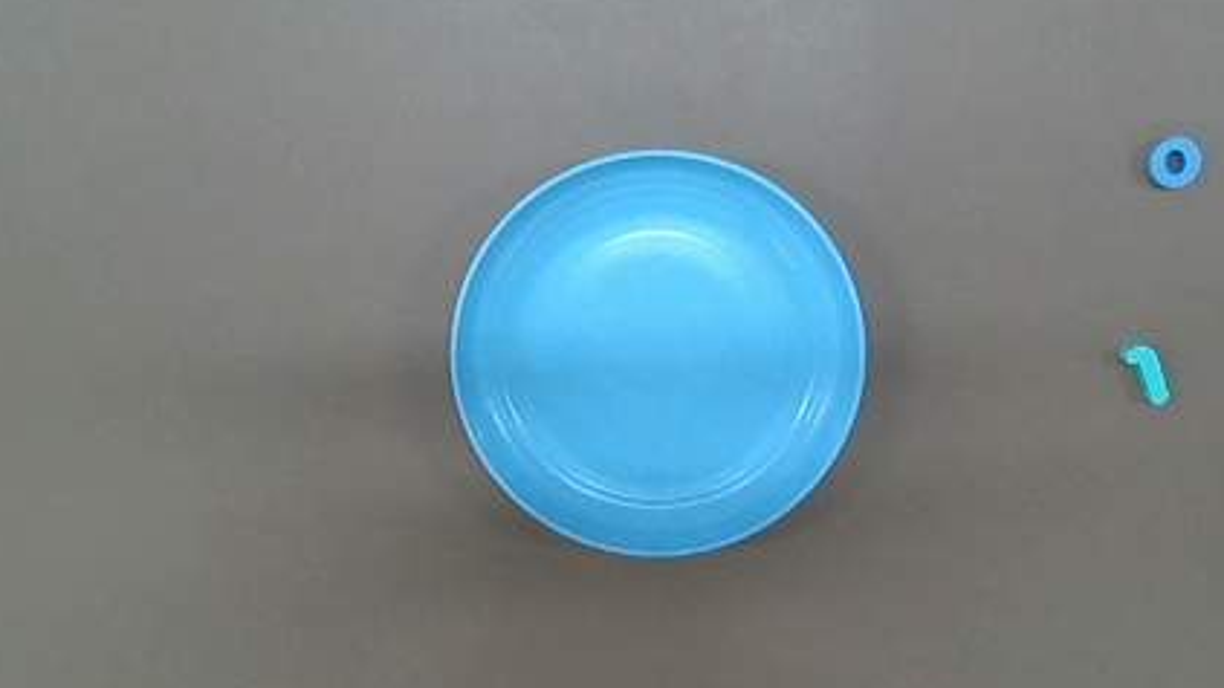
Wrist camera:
Input: To pick up the blue plate, how wide is it across (millimetres)? Return JSON.
Output: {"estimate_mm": 196}
Input: Guess how far the blue plate is from the lens. I need it in millimetres. Return JSON.
Output: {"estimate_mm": 553}
